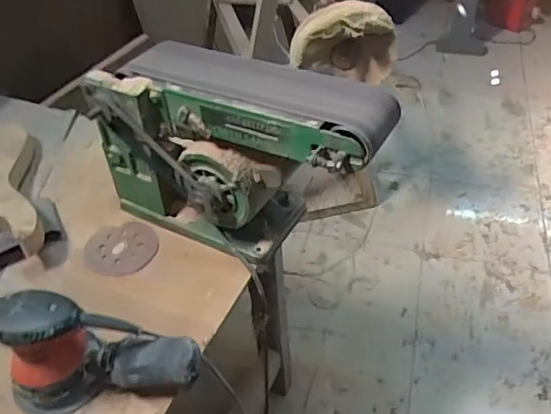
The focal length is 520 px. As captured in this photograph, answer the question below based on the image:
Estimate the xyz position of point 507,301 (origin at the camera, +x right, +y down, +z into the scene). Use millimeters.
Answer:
(702, 284, 1585)

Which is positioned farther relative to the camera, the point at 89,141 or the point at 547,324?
the point at 547,324

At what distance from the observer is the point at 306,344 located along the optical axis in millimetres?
1458

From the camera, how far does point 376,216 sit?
1815 millimetres

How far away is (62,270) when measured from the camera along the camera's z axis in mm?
806

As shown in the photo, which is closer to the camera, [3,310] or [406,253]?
[3,310]

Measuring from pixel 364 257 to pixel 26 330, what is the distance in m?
1.259

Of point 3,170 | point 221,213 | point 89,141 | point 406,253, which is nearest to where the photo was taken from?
point 221,213

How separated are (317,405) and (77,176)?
32.62 inches

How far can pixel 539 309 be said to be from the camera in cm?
155.2

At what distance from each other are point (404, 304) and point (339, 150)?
1.075 m

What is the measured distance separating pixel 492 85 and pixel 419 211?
1.020 m

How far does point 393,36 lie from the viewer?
1.224 m

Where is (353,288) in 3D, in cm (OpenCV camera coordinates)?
(24.2, 25.2, 162.8)

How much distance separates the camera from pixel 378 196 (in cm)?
189.5

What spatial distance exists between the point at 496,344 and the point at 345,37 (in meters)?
0.959

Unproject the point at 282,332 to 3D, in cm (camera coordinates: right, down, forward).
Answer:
(1.7, 29.6, 124.3)

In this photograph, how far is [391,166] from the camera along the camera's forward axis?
2.024m

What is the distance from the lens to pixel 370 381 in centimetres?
140.2

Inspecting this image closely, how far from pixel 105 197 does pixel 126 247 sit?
0.394 ft

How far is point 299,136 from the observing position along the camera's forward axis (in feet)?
2.105

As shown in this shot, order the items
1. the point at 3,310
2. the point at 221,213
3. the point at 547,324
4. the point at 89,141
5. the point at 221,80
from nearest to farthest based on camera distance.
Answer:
the point at 3,310 → the point at 221,80 → the point at 221,213 → the point at 89,141 → the point at 547,324

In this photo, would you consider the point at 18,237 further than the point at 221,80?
Yes
